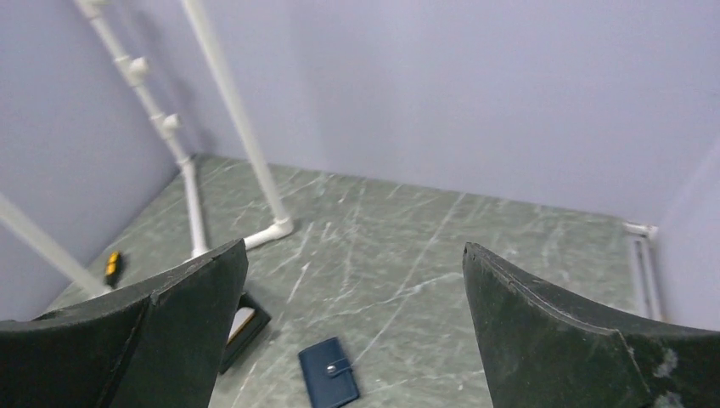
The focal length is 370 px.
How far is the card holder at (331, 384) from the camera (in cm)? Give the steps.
True size ≈ 7.5 cm
Edges: (305, 381), (350, 367)
Apparent size = sqrt((350 - 305)^2 + (381 - 367)^2) = 47 px
Depth = focal length * true size / apparent size = 370 * 7.5 / 47 = 59.0 cm
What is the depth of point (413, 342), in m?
0.619
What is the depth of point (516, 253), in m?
0.711
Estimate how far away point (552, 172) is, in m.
0.722
